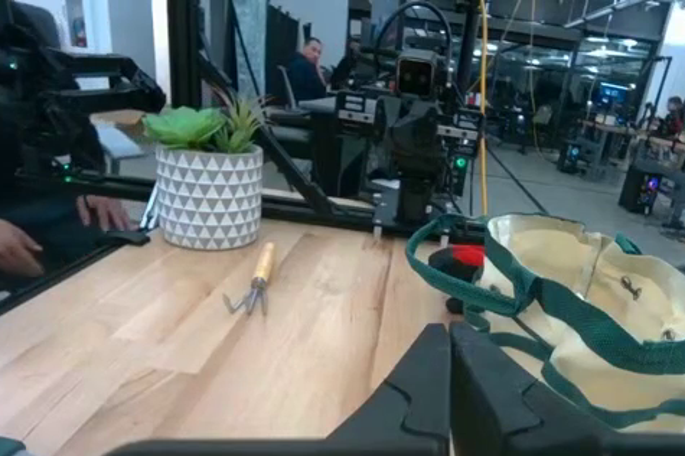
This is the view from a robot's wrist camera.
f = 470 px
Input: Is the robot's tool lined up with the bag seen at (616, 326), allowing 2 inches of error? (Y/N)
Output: N
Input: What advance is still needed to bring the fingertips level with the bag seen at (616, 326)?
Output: 10.1 centimetres
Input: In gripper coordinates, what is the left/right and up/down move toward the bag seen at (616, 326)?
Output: 9.1 centimetres to the right, 5.1 centimetres down
